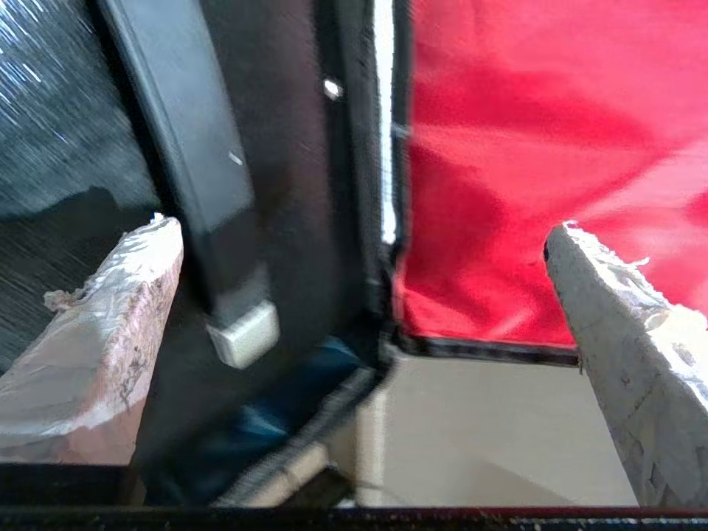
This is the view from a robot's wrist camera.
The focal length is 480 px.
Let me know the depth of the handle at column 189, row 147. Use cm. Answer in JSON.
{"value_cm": 16.0}
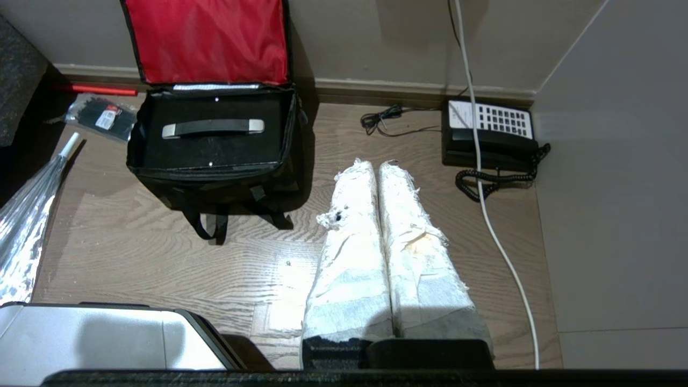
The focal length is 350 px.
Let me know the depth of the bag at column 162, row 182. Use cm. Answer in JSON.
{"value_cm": 64.5}
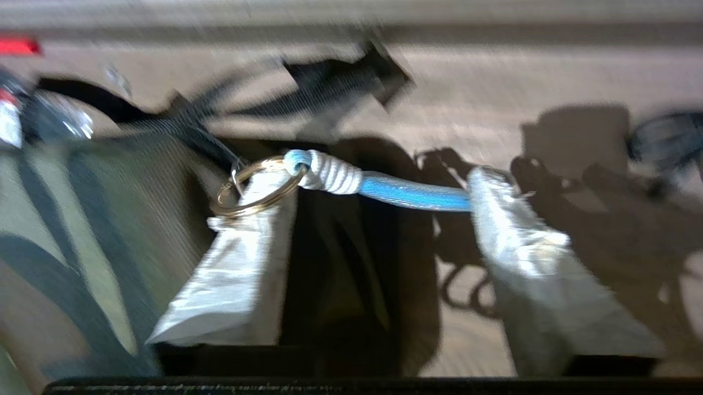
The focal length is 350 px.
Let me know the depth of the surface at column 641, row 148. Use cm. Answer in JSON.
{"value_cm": 22.8}
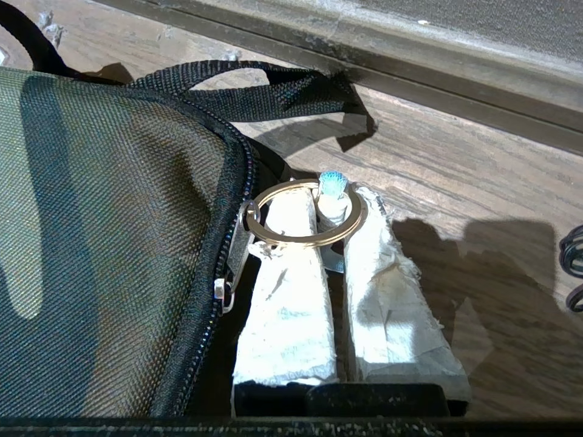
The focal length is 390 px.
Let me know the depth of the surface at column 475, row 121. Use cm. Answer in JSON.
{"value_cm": 25.7}
